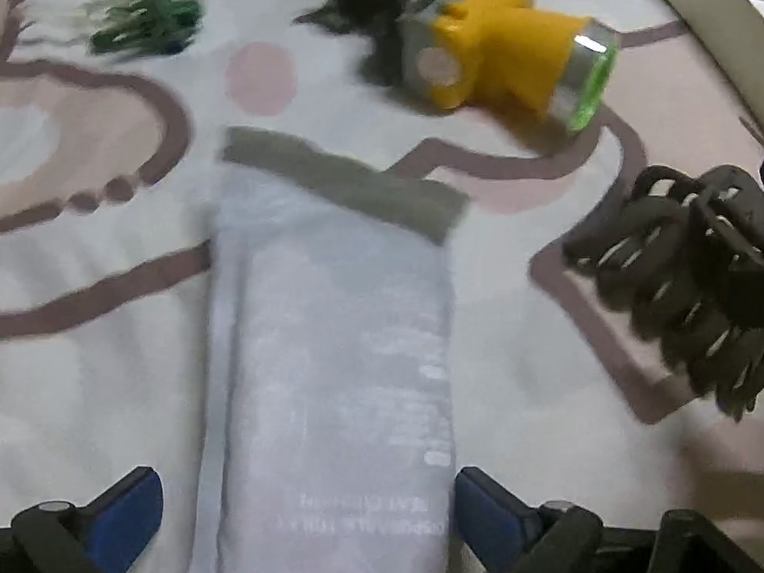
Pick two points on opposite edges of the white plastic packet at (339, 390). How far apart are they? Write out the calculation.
Real span ≈ 6.6 cm
Opposite edges: (207, 381), (449, 399)
Span in the image = √((449 - 207)² + (399 - 381)²) = 243 px
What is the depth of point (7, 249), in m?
0.186
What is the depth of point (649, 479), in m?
0.154
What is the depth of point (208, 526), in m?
0.143
